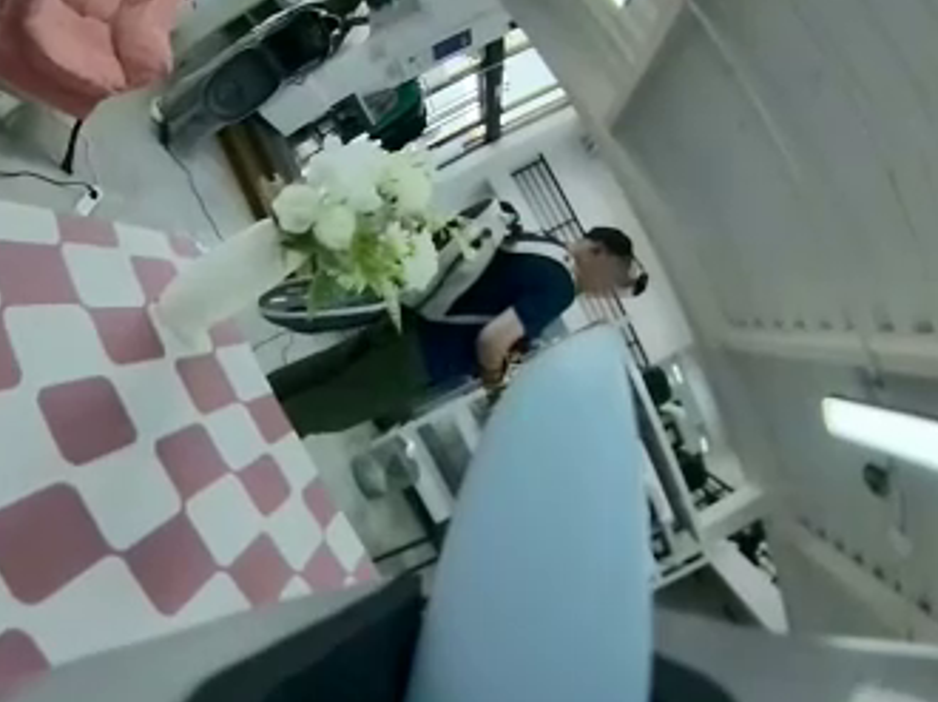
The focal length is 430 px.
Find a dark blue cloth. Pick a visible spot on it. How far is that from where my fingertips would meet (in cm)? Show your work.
Where the fingertips would meet: at (466, 567), depth: about 11.0 cm
Dark blue cloth: at (532, 285), depth: about 132.8 cm
Ahead = object depth - fingertip depth = 132.8 - 11.0 = 121.8 cm
Right of the fingertips: about 29.6 cm
Down from the fingertips: about -32.1 cm
Total distance = sqrt(ahead^2 + right^2 + down^2) = sqrt(121.8^2 + 29.6^2 + (-32.1)^2) = 129.4 cm
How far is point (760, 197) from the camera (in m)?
2.117
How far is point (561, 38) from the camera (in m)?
2.976
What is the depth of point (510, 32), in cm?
408.3
